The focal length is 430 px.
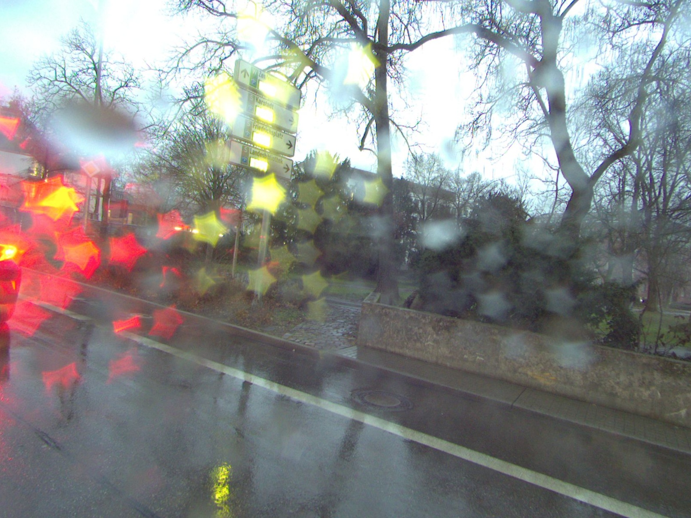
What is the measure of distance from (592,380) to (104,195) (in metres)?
18.9

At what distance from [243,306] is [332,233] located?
764 inches

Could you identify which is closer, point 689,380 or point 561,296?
point 689,380

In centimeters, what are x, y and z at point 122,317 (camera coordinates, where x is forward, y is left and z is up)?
(851, 430, -110)

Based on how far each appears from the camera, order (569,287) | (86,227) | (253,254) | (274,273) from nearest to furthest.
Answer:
(569,287) < (274,273) < (253,254) < (86,227)

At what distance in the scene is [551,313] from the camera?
6.96 metres

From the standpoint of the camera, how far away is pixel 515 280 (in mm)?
7297

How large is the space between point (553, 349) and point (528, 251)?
197cm

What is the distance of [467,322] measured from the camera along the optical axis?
760 centimetres

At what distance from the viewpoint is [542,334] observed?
7.04 meters

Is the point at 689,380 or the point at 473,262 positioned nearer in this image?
the point at 689,380

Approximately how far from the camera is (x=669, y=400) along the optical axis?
5.08 meters

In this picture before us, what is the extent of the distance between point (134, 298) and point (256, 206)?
2326 cm

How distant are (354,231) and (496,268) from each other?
2700 centimetres

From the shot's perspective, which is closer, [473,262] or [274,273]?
[473,262]

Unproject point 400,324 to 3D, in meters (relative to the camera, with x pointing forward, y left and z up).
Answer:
(7.39, -0.97, -1.11)

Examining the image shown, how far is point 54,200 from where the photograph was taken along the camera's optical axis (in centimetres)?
1422

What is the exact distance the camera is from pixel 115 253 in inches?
509

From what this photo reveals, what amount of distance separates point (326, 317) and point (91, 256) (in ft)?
29.1

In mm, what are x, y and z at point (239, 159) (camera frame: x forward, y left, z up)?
(9661, 2325, 2116)

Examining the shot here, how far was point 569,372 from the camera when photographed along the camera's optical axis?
5794 millimetres

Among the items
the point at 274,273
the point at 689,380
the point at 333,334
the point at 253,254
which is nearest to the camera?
the point at 689,380

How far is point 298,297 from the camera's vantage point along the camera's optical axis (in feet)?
39.8
